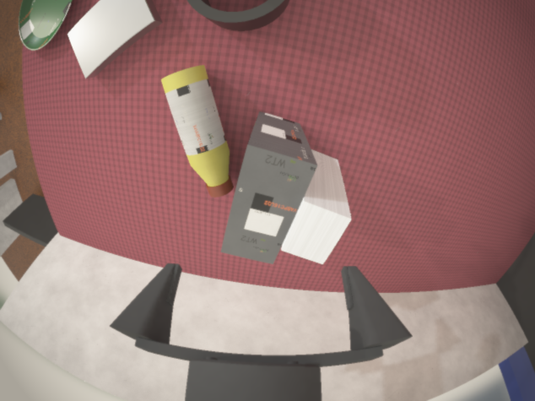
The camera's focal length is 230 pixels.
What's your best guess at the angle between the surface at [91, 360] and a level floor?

90°

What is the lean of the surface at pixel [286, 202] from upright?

90°

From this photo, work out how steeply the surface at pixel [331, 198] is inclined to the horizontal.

90°

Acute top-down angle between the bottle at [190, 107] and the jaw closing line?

79°

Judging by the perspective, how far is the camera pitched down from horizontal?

57°

